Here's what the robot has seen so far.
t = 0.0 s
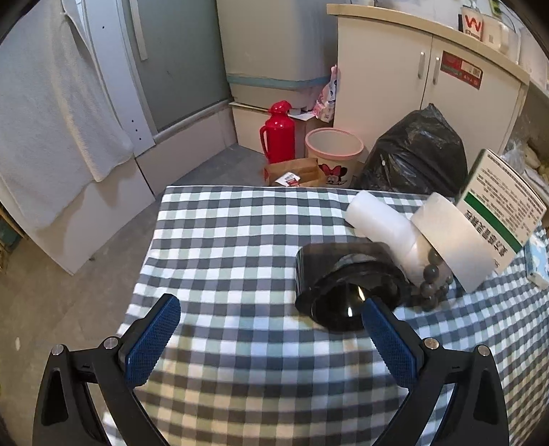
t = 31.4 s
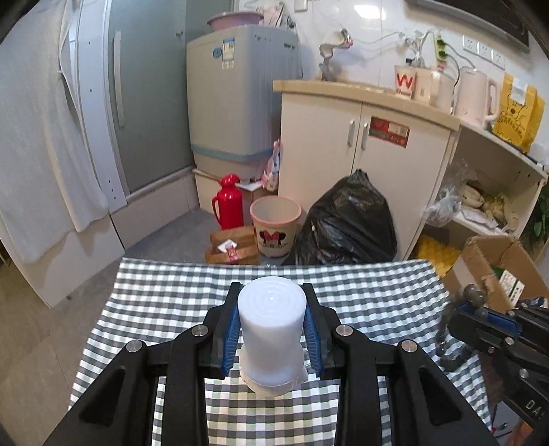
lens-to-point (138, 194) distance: 41.2 inches
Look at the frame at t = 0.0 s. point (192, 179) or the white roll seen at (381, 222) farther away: Point (192, 179)
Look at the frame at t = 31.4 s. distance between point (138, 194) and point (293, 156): 33.1 inches
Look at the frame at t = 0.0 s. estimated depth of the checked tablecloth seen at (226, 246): 6.9 inches
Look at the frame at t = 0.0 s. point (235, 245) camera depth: 6.9 inches
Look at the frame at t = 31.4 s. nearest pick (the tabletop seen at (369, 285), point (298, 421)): Point (298, 421)
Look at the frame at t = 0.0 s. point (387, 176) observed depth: 25.5 inches
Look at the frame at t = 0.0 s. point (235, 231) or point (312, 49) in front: Point (235, 231)
